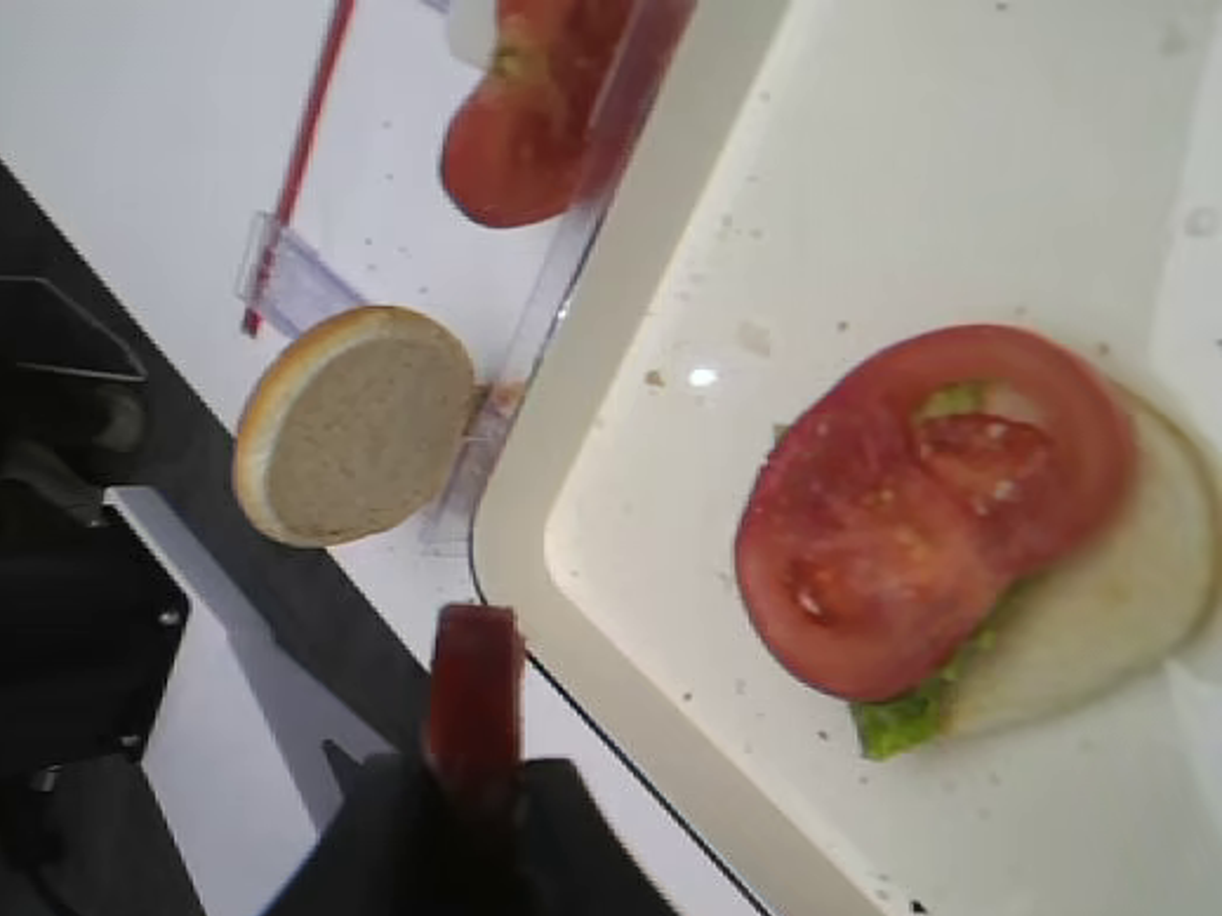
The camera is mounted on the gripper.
[request] What would a ruler say the red tomato slice at (x=888, y=523) is, lengthwise? Use mm. No need to be exact.
[reply] Probably 88 millimeters.
[request] How wide is the red tomato slice at (x=888, y=523), for grasping purposes? Use mm. No need to be exact.
[reply] I'd say 58 millimeters.
[request] Now determine: the tray at (x=858, y=175) or the red strip at (x=288, y=194), which is farther from the camera?
[reply] The red strip, it's more distant.
